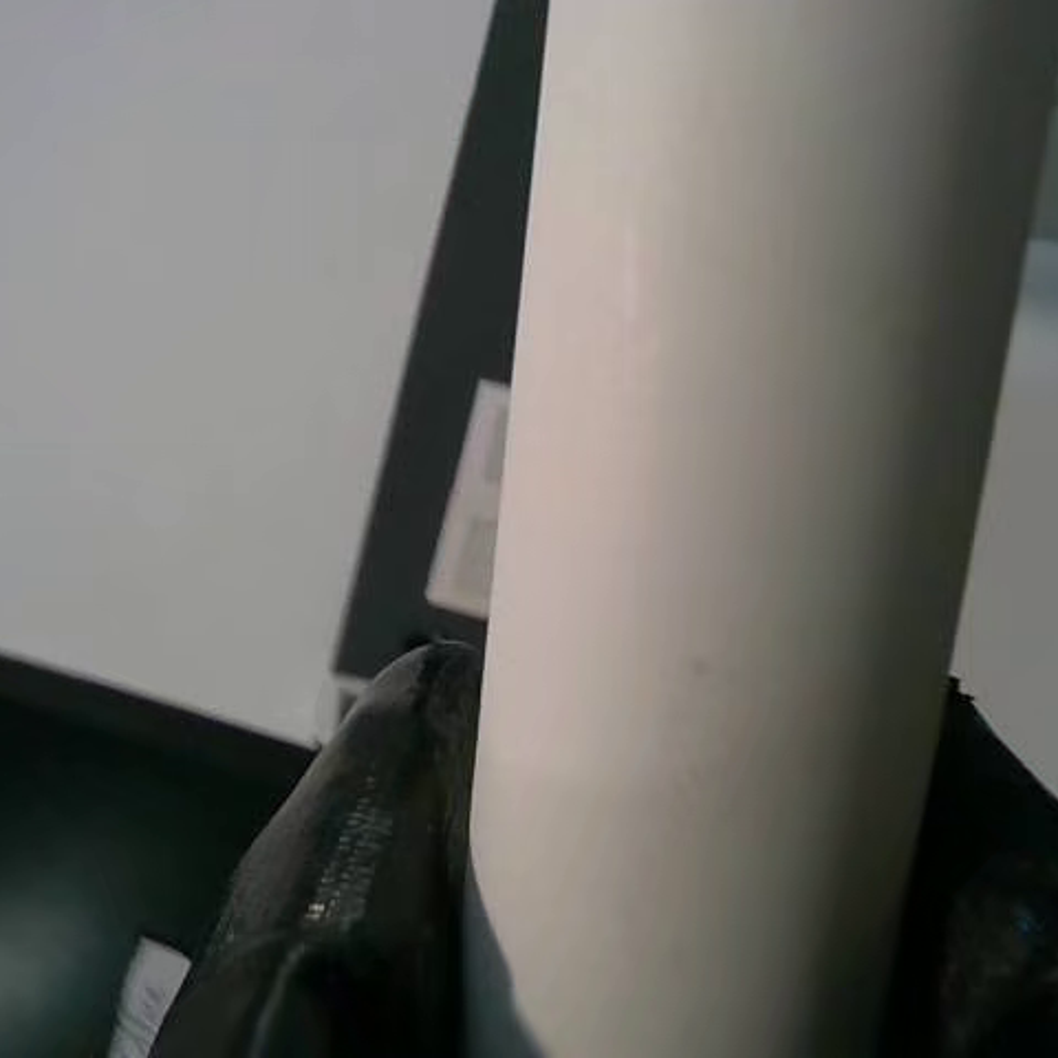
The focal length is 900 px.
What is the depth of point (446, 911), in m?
0.06
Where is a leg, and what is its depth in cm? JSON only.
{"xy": [761, 505], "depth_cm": 5.7}
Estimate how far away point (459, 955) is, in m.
0.06
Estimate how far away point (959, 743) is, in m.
0.07
